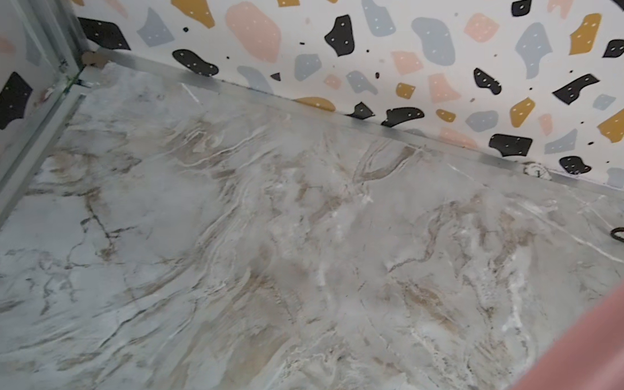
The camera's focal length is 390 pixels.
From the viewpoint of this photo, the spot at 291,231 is 0.388 metres away.
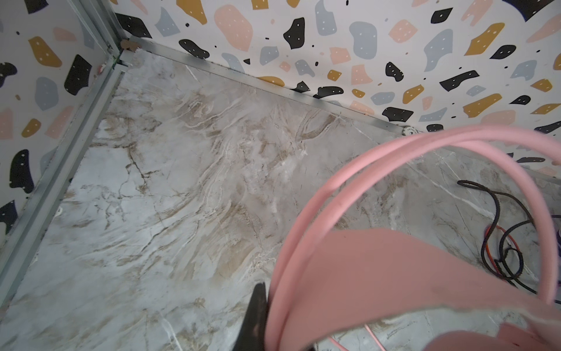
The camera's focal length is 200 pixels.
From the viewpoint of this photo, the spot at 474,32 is 0.255 metres away.
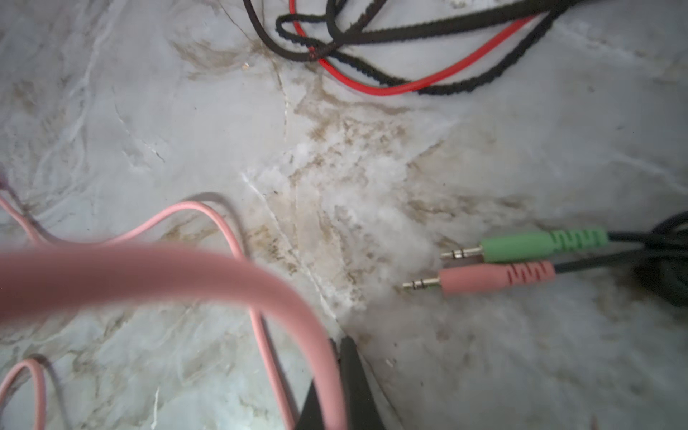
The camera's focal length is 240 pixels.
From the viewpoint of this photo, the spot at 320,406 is 0.063 metres away.
